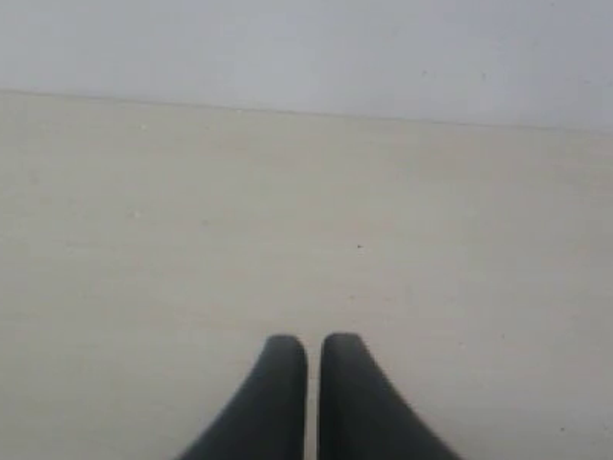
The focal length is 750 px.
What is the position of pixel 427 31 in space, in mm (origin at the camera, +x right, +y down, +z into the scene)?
(103, -170, 641)

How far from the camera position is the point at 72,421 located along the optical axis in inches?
14.42

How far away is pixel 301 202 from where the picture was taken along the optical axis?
0.551m

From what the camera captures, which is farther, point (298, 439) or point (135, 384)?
point (135, 384)

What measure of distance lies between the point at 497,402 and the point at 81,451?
205mm

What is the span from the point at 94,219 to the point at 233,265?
11.0 cm

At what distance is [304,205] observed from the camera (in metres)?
0.547

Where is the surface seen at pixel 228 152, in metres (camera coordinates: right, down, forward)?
(-0.064, -0.064, 0.615)

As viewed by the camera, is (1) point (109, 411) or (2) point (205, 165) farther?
(2) point (205, 165)

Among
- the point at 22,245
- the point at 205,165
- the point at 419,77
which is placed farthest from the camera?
the point at 419,77

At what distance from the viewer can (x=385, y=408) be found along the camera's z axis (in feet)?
0.298

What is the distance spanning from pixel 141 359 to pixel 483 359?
0.609ft

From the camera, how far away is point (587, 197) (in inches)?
22.75

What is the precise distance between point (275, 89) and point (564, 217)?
0.279 meters

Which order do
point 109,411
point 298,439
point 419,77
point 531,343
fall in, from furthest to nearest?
point 419,77, point 531,343, point 109,411, point 298,439

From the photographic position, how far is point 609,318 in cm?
45.0

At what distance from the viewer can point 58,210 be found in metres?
0.528

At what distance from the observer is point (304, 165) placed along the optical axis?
0.600 meters

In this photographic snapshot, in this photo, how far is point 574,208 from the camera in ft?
1.841

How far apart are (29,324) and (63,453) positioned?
99 millimetres

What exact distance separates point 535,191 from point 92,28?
0.398 metres

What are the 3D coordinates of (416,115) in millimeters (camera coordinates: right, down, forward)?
(101, -105, 686)
